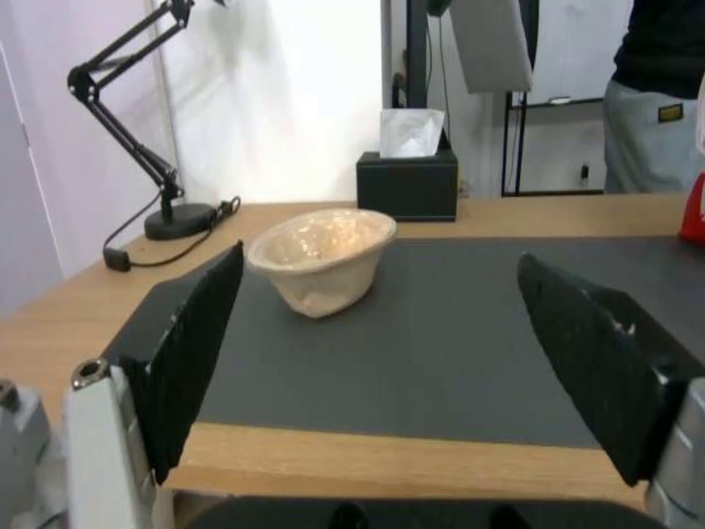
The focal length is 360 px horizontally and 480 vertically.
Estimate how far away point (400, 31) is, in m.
2.697
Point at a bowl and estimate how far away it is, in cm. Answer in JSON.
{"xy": [319, 269], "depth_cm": 40.1}
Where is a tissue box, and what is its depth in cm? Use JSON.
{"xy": [405, 188], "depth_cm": 71.9}
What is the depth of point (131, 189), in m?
0.938
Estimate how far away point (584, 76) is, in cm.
244.2
